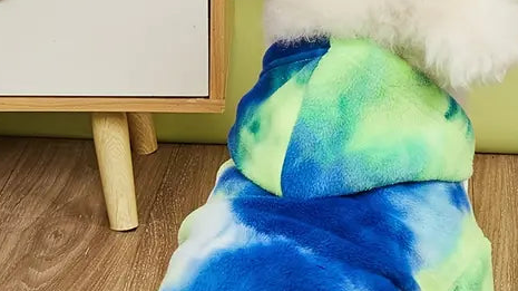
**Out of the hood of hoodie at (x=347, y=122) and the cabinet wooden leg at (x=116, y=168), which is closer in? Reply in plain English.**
The closer one is the hood of hoodie.

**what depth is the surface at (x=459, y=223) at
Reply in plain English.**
About 105.2cm from the camera.

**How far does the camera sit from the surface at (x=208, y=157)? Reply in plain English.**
Looks like 164.9cm.

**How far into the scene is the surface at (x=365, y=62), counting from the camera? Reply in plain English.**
About 101.8cm.

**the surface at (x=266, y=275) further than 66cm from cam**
Yes.

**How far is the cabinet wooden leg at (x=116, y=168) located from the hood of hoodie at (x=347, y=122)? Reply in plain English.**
~50.5cm

